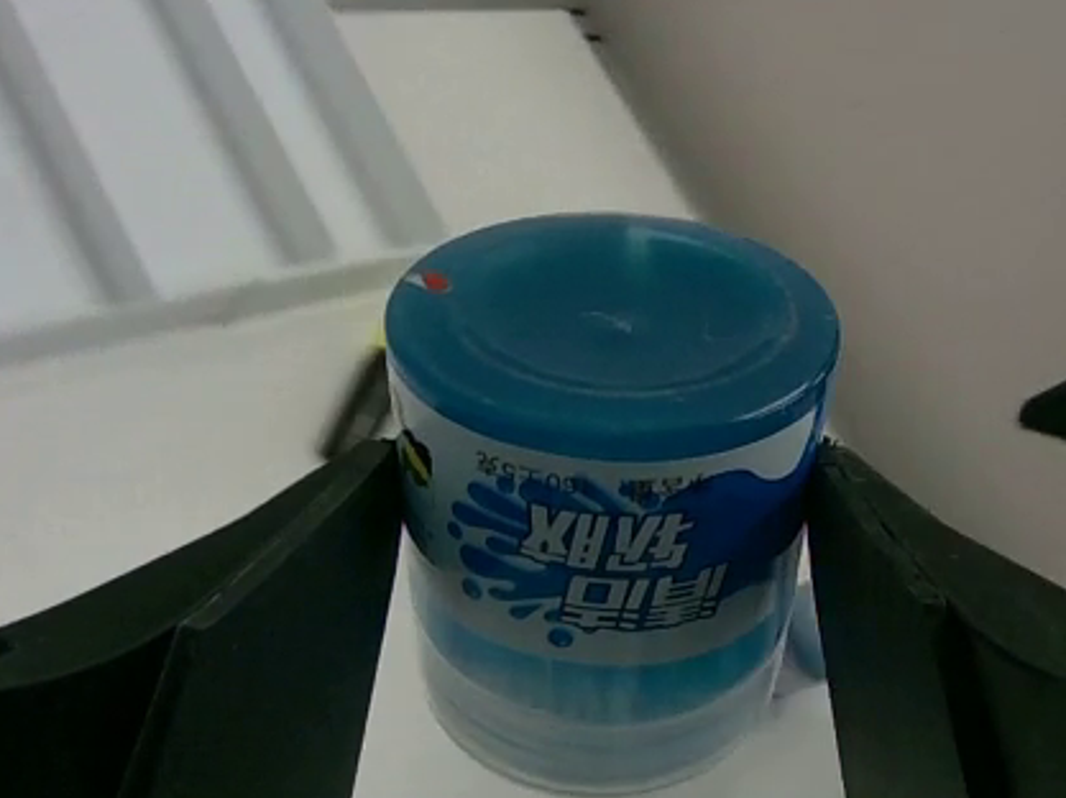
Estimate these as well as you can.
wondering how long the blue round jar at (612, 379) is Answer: Somewhere around 0.086 m.
